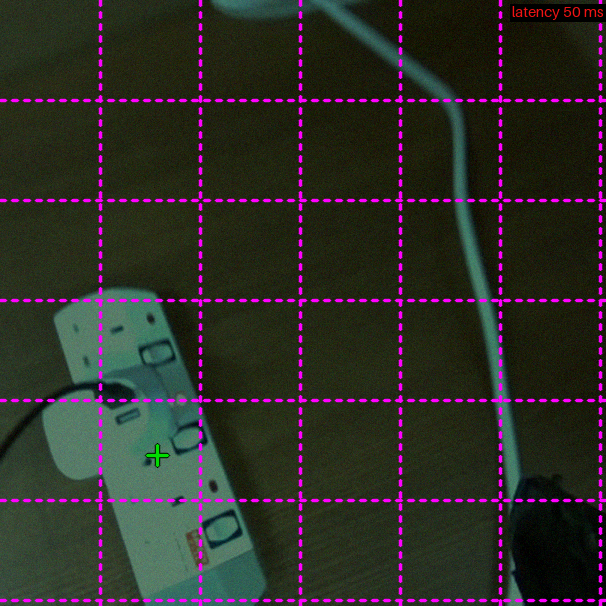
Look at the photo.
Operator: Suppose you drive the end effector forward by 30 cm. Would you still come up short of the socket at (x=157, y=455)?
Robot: No.
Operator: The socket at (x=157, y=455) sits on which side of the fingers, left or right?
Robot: Left.
